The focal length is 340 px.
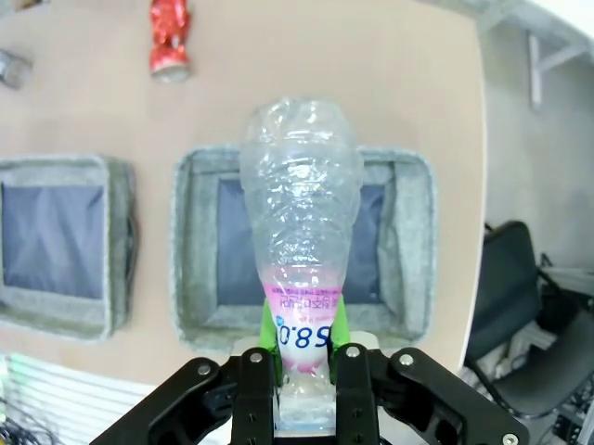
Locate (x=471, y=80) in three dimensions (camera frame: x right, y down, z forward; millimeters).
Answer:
(271, -233, 438)

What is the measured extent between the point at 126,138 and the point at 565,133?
2.168 meters

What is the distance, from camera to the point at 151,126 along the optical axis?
0.406m

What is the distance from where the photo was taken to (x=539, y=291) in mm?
1013

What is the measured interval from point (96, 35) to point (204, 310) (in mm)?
437

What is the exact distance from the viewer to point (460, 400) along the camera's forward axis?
8.1 cm

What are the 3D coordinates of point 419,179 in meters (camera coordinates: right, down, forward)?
(0.142, -0.059, 0.366)

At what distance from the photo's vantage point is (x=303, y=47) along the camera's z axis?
1.361ft

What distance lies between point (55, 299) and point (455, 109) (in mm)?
648

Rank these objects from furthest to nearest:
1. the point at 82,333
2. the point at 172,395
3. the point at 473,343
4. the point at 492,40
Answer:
the point at 492,40 → the point at 473,343 → the point at 82,333 → the point at 172,395

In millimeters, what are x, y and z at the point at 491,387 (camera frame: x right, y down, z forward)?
(560, 448, 782)

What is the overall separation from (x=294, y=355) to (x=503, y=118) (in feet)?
5.953

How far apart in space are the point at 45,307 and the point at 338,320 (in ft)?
1.567

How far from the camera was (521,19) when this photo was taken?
1320mm

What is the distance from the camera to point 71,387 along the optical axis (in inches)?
21.15

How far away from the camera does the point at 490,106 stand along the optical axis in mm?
1435

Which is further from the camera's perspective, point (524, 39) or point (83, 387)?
point (524, 39)

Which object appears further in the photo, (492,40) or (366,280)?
(492,40)

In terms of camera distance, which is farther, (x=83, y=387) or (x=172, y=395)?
(x=83, y=387)

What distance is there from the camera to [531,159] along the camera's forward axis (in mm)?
1470

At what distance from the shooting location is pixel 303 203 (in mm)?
123

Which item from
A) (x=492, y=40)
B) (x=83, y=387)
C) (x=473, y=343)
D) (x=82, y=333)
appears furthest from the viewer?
(x=492, y=40)

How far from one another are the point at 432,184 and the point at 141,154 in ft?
1.187
